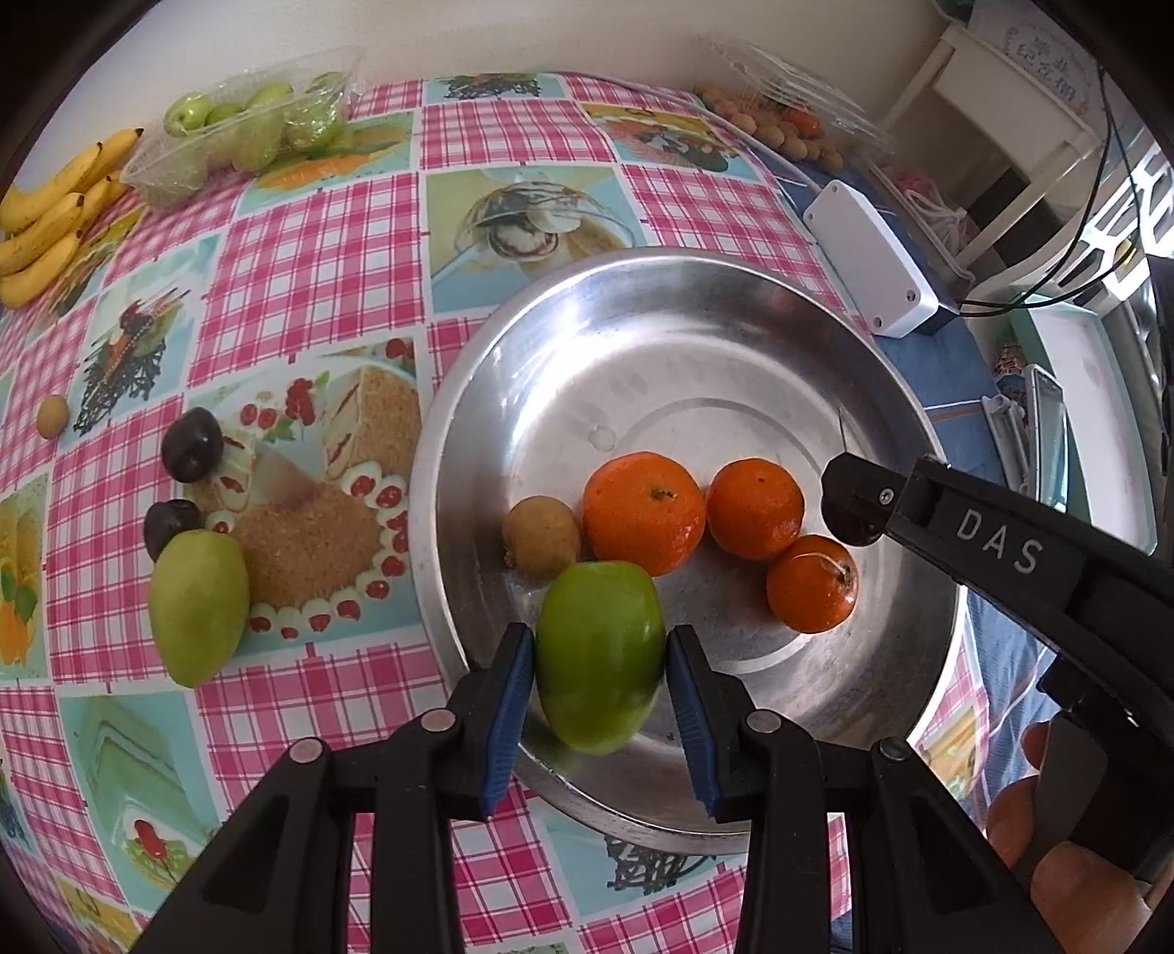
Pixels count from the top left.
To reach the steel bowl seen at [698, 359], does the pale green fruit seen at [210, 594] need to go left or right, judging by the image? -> right
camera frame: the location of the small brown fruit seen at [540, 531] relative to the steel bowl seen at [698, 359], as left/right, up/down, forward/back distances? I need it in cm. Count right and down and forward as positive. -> [-6.3, 7.5, -5.4]
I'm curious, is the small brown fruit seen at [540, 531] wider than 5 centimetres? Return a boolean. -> false
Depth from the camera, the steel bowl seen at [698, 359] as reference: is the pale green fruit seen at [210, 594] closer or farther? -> closer
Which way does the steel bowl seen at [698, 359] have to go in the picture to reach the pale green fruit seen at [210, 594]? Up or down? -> down
